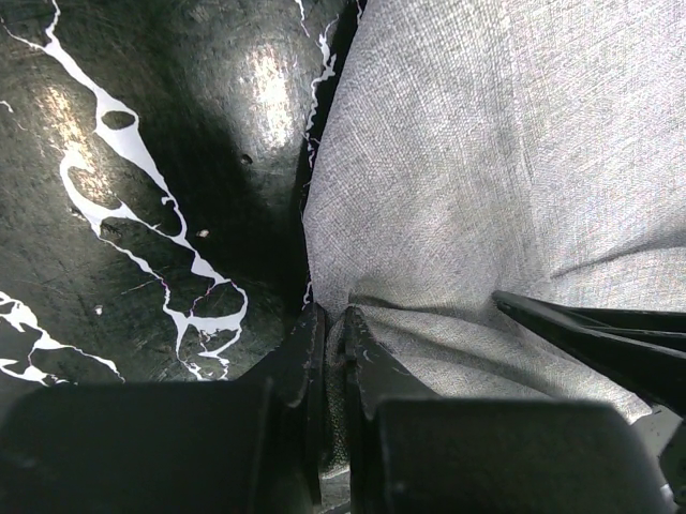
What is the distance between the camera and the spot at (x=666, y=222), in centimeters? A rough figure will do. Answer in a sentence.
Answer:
The camera is separated from the spot at (x=666, y=222) by 20 centimeters.
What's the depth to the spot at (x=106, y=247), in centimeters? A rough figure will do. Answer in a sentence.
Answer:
Measured from the camera, the spot at (x=106, y=247) is 12 centimeters away.
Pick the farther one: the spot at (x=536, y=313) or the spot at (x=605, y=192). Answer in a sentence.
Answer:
Comparing the spot at (x=605, y=192) and the spot at (x=536, y=313), the more distant object is the spot at (x=605, y=192).
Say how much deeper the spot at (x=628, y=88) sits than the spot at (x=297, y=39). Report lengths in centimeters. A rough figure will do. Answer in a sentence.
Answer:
Relative to the spot at (x=297, y=39), the spot at (x=628, y=88) is further back by 5 centimeters.
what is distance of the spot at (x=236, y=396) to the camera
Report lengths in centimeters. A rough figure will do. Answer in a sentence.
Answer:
The camera sees the spot at (x=236, y=396) at a depth of 3 centimeters.
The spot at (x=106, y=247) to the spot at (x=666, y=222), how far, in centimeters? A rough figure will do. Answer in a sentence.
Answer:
Measured point to point, the spot at (x=106, y=247) and the spot at (x=666, y=222) are 23 centimeters apart.
